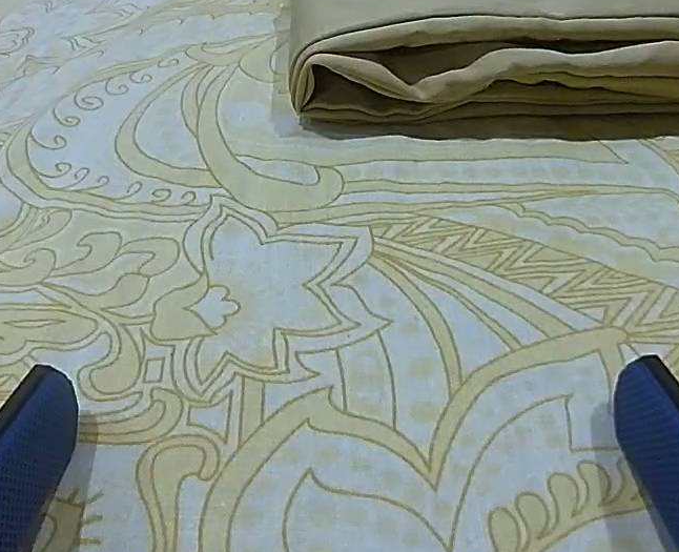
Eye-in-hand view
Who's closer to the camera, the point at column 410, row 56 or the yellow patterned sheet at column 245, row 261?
The yellow patterned sheet at column 245, row 261, by the look of it.
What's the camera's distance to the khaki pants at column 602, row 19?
It's 17.9 cm away.
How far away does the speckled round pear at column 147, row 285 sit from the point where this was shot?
The camera can't see the speckled round pear from here.
